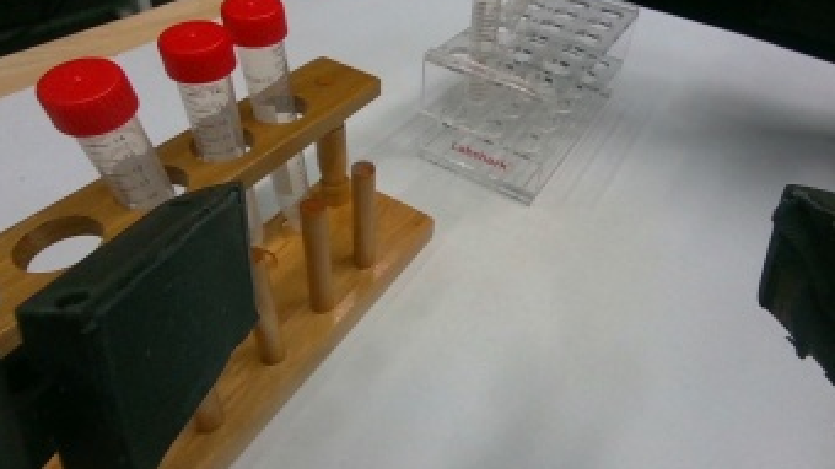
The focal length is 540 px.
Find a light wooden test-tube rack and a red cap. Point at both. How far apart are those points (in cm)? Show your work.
Light wooden test-tube rack: at (367, 232), depth ≈ 23.3 cm
Red cap: at (87, 92), depth ≈ 13.4 cm
Difference across the image ≈ 7.0 cm
Depth difference = 23.3 - 13.4 = 9.9 cm
Distance = sqrt(difference across the image^2 + depth difference^2) = sqrt(7.0^2 + 9.9^2) = 12.1 cm
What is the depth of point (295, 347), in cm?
21.3
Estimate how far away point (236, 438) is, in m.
0.187
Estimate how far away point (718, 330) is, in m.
0.255
